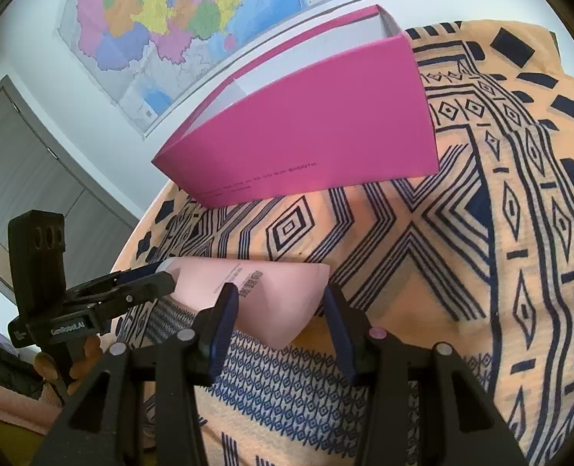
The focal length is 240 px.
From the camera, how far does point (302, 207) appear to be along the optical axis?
210mm

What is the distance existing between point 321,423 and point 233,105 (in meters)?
0.210

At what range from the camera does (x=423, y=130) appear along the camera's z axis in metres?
0.123

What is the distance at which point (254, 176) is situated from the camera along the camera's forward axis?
219 mm

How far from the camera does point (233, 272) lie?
149 millimetres

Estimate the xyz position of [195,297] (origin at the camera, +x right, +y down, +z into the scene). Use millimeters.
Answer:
(-63, 45, 149)

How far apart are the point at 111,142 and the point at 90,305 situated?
0.997 m

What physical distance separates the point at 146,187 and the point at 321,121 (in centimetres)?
112.1

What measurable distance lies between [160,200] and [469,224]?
552mm

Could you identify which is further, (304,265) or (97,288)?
(97,288)

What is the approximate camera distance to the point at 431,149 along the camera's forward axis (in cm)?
13.3

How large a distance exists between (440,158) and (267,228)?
0.541ft

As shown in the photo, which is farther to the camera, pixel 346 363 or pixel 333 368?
pixel 333 368

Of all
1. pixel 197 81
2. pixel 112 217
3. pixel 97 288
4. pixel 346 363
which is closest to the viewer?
pixel 346 363

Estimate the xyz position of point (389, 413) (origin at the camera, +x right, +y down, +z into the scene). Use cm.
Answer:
(2.7, 4.6, 4.2)

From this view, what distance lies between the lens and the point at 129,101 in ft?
1.719

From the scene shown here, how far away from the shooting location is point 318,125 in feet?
0.487

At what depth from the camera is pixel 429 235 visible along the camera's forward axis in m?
0.126

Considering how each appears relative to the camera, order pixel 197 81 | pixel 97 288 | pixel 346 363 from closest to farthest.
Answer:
pixel 346 363 → pixel 97 288 → pixel 197 81

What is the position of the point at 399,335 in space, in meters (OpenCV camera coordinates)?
(0.059, 0.053, 0.104)

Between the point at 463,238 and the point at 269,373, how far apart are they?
0.145 metres

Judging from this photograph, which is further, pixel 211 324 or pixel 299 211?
pixel 299 211

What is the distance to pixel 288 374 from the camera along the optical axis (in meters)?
0.123
